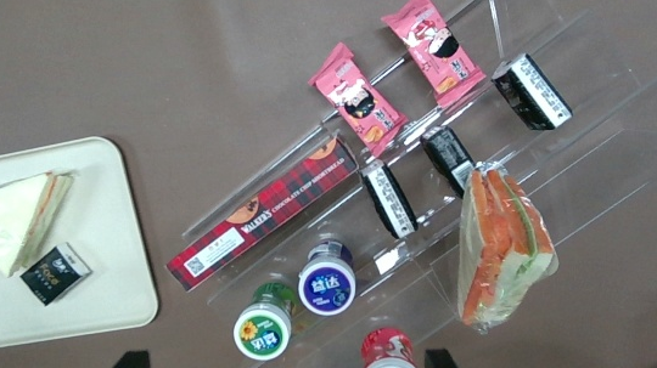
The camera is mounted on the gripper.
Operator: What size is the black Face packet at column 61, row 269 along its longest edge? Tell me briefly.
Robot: That's around 75 mm.
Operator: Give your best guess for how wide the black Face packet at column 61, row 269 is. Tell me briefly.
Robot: I'd put it at 52 mm.
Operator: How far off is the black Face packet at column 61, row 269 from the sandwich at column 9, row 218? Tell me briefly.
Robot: Looks like 93 mm.
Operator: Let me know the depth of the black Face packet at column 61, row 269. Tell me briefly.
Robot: Roughly 611 mm from the viewpoint.
